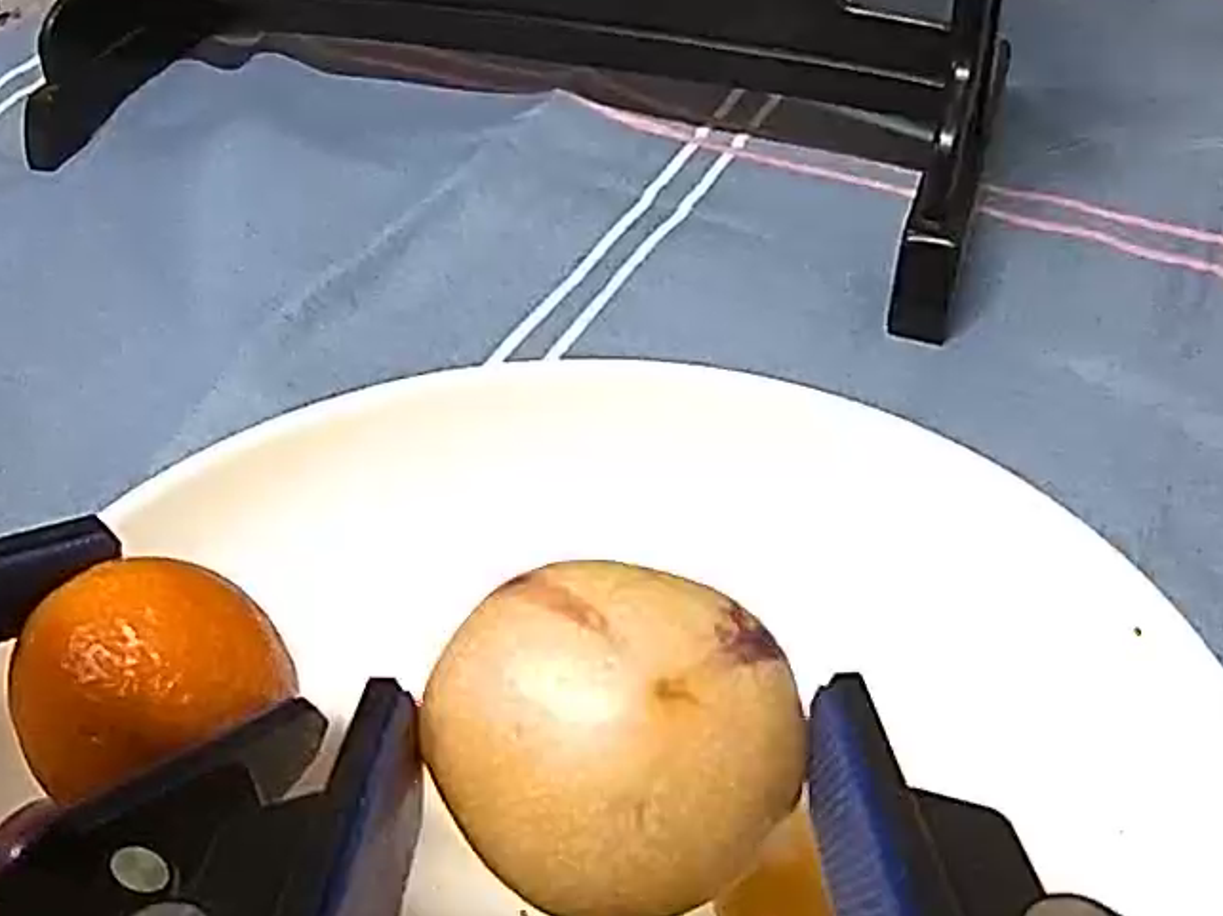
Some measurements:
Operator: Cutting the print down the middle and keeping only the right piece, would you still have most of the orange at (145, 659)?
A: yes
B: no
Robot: B
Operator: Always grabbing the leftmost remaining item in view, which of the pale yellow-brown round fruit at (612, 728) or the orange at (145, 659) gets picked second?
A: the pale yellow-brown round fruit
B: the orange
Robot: A
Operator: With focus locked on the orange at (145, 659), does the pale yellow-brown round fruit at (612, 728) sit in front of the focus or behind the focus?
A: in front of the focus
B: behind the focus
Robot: A
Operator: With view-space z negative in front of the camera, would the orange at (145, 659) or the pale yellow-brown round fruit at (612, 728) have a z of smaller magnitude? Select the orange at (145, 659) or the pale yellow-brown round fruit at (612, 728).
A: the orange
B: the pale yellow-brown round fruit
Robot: B
